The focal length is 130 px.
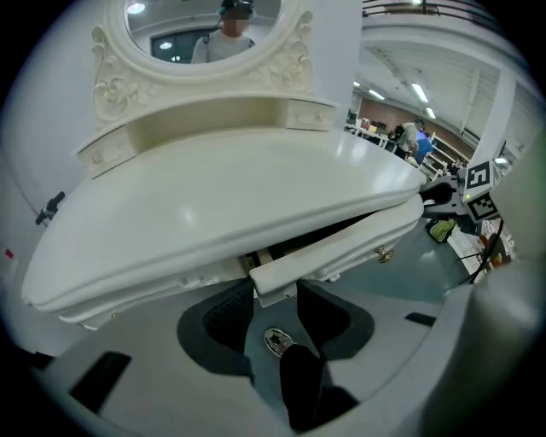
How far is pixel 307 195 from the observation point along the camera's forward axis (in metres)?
0.102

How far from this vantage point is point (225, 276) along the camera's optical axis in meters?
0.130

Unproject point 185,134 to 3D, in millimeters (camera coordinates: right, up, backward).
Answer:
(-245, 225, -277)

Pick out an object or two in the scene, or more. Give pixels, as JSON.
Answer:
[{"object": "shoe", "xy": [277, 342]}]

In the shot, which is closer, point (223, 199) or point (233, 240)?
point (233, 240)

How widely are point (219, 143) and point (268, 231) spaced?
0.203 m

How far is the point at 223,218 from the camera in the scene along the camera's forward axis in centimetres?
8.2

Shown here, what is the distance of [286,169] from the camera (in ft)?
0.436

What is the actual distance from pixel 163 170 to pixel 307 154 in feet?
0.637

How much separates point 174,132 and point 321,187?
1.310 ft

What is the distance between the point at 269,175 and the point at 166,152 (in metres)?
0.223

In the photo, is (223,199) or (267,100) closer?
(223,199)

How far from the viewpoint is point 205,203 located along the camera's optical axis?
9.2 cm

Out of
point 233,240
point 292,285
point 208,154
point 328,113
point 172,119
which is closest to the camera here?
point 233,240

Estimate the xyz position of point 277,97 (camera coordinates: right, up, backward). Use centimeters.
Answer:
(0.7, 27.1, -23.3)

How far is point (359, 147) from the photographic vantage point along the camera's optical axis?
21.8 cm

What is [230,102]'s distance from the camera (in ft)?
0.864

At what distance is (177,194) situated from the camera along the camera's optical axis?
0.099m
